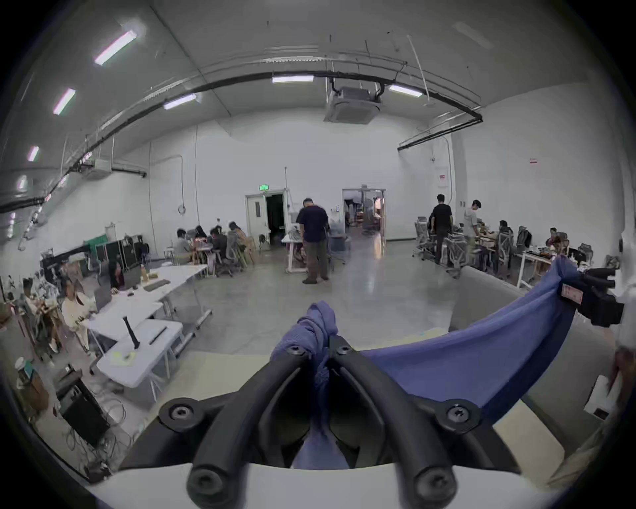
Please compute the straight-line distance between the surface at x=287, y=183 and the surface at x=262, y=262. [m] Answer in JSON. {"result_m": 3.00}
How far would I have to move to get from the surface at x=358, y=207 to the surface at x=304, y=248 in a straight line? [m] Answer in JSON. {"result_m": 4.32}
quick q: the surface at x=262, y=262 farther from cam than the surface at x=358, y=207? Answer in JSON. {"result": false}
